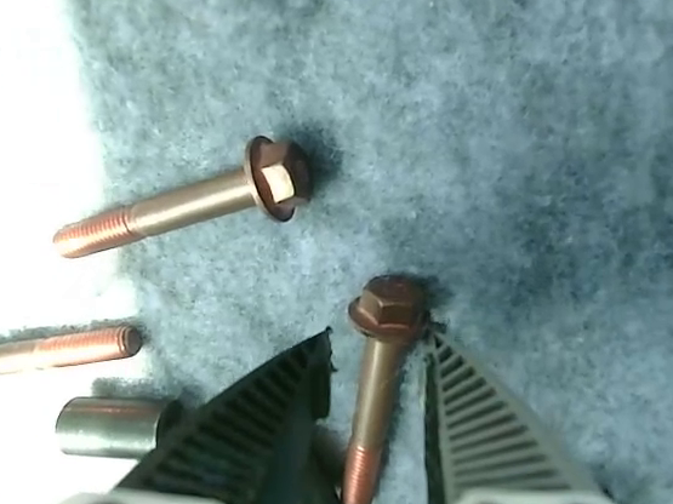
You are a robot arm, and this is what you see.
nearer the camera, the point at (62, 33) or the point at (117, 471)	the point at (62, 33)
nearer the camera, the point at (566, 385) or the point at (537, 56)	the point at (537, 56)
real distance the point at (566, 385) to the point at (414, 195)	61 millimeters
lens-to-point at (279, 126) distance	130 millimeters
